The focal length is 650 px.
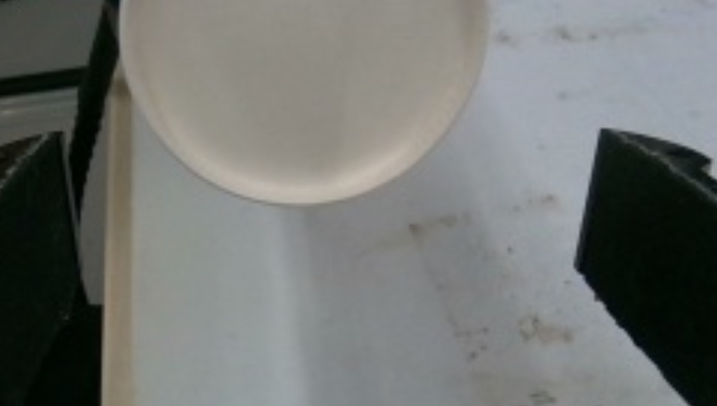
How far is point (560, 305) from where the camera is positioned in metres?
0.295

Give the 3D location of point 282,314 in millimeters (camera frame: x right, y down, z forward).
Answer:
(-35, 51, 294)

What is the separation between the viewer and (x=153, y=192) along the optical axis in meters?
0.350

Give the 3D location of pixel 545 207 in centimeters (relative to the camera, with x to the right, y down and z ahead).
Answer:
(9.1, 0.2, 33.4)

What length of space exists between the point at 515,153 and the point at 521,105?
4.1 centimetres

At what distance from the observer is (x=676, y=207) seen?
0.090 meters

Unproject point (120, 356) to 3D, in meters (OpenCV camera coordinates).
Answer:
(-0.107, 0.069, 0.280)

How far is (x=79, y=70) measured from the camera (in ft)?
5.281

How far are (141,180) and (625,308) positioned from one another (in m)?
0.304

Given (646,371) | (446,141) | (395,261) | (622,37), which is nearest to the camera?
(646,371)

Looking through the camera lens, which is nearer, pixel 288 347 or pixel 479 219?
pixel 288 347

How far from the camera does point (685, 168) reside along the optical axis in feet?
0.299

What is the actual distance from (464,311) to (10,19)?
2.036 m

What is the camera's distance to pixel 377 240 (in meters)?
0.323

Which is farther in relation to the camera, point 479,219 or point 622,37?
point 622,37

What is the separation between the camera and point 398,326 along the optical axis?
0.948ft

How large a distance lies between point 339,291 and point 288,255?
33 millimetres

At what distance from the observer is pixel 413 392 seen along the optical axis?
0.268m

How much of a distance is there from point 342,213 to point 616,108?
6.67 inches

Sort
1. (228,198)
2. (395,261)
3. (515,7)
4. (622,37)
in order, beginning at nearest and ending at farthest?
1. (395,261)
2. (228,198)
3. (622,37)
4. (515,7)

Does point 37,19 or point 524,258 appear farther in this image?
point 37,19

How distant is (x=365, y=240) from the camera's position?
323mm

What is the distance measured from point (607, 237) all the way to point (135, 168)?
30.9 cm
